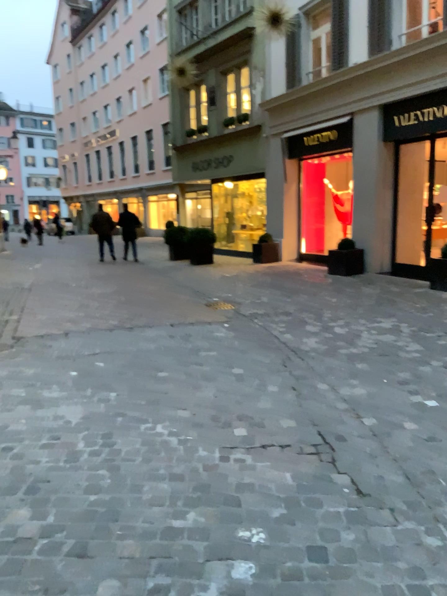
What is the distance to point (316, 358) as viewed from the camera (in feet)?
14.6

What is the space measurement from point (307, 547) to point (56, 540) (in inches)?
39.9

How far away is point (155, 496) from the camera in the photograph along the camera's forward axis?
2311mm

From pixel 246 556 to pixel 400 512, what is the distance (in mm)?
755

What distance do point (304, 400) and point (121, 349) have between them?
6.61 feet

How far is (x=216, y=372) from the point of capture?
13.4 ft

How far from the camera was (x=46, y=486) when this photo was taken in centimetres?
240

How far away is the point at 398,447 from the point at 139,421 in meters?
1.54

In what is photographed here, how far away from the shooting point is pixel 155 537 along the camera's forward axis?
2.02m

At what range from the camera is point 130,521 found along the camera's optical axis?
2.12 meters

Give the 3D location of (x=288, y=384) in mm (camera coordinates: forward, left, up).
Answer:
(3824, -508, -712)

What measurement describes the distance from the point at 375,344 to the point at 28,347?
340 centimetres

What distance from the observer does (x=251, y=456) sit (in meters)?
2.69

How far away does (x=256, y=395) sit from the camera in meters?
3.58

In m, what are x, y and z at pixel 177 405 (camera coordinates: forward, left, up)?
(3.40, 0.31, -0.78)

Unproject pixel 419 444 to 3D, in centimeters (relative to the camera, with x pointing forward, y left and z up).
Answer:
(280, -111, -86)

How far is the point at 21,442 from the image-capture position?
2873mm

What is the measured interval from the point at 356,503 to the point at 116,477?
115cm
